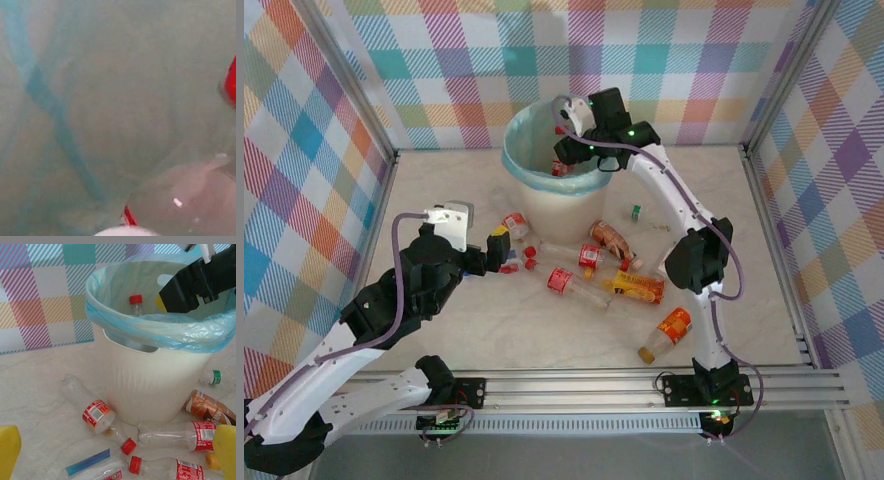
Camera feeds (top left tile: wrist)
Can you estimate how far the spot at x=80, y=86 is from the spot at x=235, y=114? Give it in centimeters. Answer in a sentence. The distance from the spot at x=235, y=114 to the spot at x=80, y=86 is 6.3 centimeters.
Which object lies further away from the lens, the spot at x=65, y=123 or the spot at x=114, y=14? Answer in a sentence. Between the spot at x=65, y=123 and the spot at x=114, y=14, the one lying at greater depth is the spot at x=65, y=123.
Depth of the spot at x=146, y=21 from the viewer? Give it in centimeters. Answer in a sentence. The spot at x=146, y=21 lies at roughly 16.7 centimeters from the camera.
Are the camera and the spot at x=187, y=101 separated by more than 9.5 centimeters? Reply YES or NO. YES
